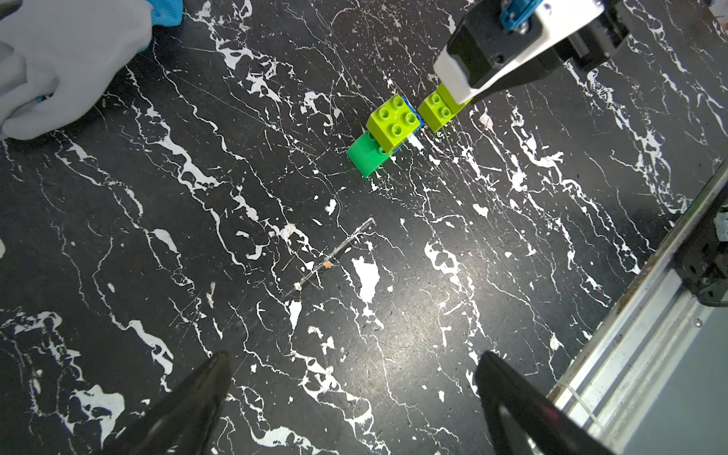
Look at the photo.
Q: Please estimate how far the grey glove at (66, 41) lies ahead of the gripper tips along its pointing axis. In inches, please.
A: 7.0 inches
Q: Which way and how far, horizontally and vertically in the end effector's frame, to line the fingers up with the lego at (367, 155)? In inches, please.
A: Right: 0.4 inches and up: 1.3 inches
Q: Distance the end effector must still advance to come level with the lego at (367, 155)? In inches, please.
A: 7.1 inches
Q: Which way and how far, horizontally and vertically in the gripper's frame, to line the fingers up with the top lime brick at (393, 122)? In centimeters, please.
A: Right: 3.0 centimeters and up: 6.3 centimeters
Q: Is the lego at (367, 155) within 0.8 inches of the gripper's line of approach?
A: No
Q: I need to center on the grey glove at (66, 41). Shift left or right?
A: Left
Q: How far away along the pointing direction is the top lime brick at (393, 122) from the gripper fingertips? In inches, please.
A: 6.3 inches
